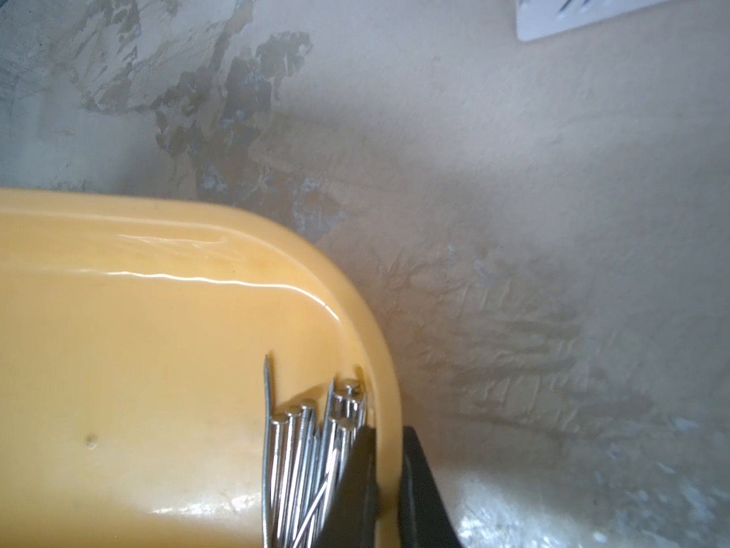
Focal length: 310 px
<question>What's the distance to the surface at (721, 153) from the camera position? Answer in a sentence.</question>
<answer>Along the camera's viewing axis, the surface at (721, 153) is 8.0 centimeters out.</answer>
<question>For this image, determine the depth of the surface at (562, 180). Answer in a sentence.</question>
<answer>Measured from the camera, the surface at (562, 180) is 9.9 centimeters away.</answer>
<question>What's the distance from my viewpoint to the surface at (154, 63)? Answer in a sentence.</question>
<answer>From where the picture was taken, the surface at (154, 63) is about 21.6 centimeters away.</answer>
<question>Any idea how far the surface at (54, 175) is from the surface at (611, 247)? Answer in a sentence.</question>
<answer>A straight line from the surface at (54, 175) to the surface at (611, 247) would be 39.2 centimeters long.</answer>
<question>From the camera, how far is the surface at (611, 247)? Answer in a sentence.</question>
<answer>Along the camera's viewing axis, the surface at (611, 247) is 9.2 centimeters out.</answer>
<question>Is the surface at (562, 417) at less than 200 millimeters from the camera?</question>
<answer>Yes</answer>
